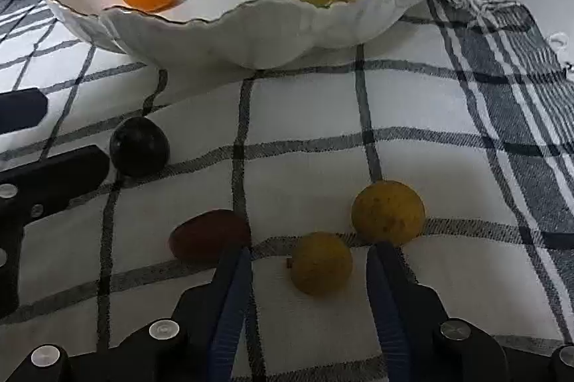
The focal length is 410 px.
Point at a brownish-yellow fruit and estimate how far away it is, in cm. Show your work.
Pixel: (389, 211)
Edge pixels: (352, 208), (425, 216)
Span in pixels = sqrt((425 - 352)^2 + (216 - 208)^2) = 73 px
True span: about 2.8 cm
Distance = focal length * true span / span in pixels = 410 * 2.8 / 73 = 15.7 cm
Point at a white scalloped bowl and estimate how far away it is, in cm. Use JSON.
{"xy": [234, 13], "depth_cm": 14.8}
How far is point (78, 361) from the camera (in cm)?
6.4
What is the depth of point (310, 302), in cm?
14.0
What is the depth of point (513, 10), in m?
0.256
